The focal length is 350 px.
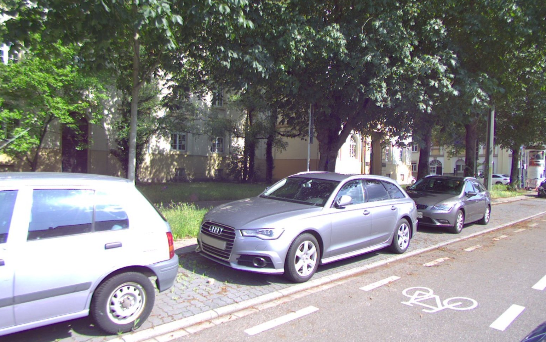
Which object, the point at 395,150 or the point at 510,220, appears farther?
the point at 395,150

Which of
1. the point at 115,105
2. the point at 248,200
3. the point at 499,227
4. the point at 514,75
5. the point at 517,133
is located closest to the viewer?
the point at 248,200

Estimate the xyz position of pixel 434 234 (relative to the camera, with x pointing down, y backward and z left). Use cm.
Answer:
(151, -903, -398)

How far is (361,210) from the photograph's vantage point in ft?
19.2

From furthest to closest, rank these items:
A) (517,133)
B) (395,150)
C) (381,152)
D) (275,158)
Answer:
(395,150) → (381,152) → (275,158) → (517,133)

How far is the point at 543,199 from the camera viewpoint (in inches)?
867

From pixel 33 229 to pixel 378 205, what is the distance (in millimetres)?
5076

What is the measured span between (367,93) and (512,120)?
27.1 m

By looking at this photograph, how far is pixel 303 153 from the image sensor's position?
32664 mm

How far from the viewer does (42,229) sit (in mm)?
3834

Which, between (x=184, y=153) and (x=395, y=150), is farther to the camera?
(x=395, y=150)

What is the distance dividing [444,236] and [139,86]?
7897 mm

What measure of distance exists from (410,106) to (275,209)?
17.0ft

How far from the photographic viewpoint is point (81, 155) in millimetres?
23724

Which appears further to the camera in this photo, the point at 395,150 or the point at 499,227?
the point at 395,150

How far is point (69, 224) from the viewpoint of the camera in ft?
13.2

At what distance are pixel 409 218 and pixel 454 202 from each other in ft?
9.54

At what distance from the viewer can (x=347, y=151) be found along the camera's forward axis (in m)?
34.1

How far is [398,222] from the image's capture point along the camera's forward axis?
6673mm

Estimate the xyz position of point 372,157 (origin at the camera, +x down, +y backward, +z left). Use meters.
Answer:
(-1.41, -38.30, -10.51)

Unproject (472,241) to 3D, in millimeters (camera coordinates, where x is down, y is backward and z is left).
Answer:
(1566, -8551, -4618)

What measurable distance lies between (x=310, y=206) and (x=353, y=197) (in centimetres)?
144

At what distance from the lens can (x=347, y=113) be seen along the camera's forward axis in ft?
36.5
